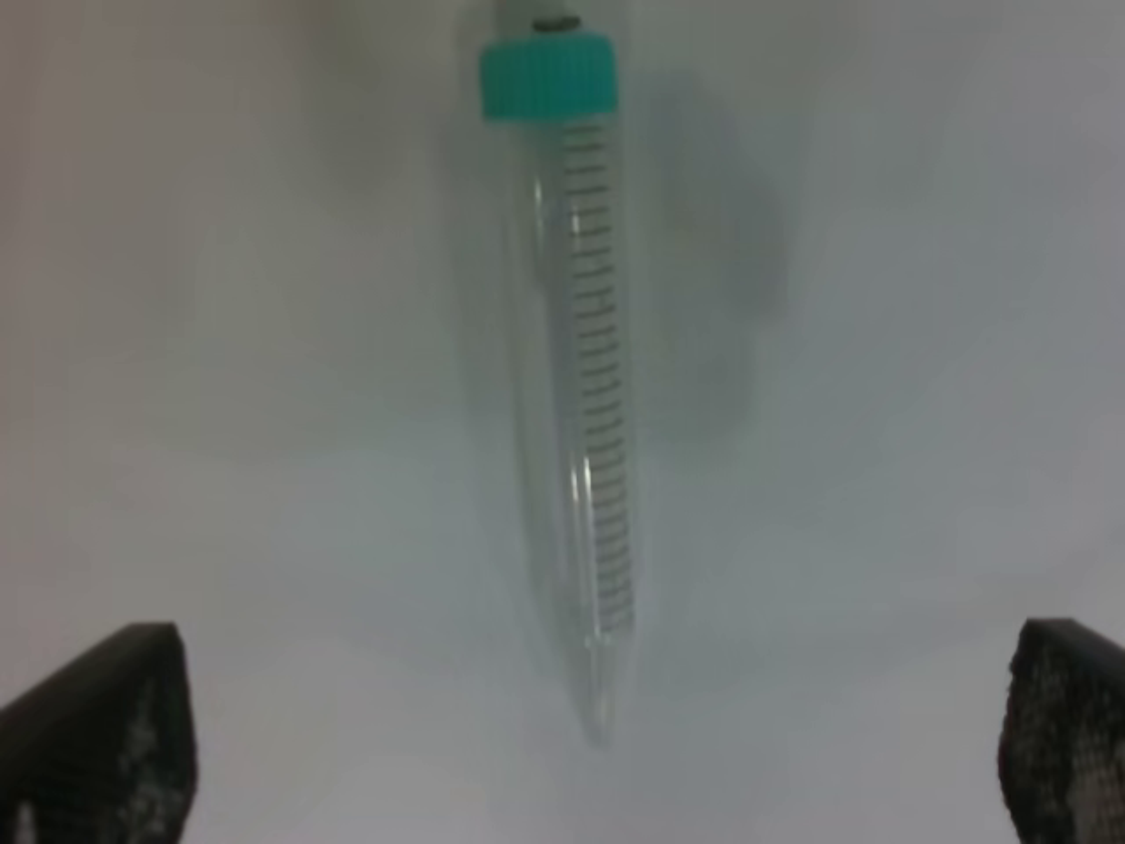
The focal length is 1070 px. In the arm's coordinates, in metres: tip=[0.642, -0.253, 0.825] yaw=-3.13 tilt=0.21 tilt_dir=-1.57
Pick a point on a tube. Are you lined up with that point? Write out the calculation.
Tube: pixel (572, 405)
Spot straight below the gripper: (565, 505)
Error right in the image ≈ 0.001 m
Error up in the image ≈ 0.019 m
Image right, in the arm's axes = (cos(yaw), sin(yaw)) = (cos(-3.13), sin(-3.13)) = (-1.000, -0.012)
Image up, in the arm's axes = (-sin(yaw), cos(yaw)) = (0.012, -1.000)
Move = error right * image right + error up * image up = 0.001 * (-1.000, -0.012) + 0.019 * (0.012, -1.000) = (-0.001, -0.019) m
Goal = tip + move = (0.642, -0.253) + (-0.001, -0.019) = (0.641, -0.272) m
Distance to move = sqrt((-0.001)^2 + (-0.019)^2) = 0.019 m
Lined up (within 0.02 m)? 0.019 < 0.02, so yes
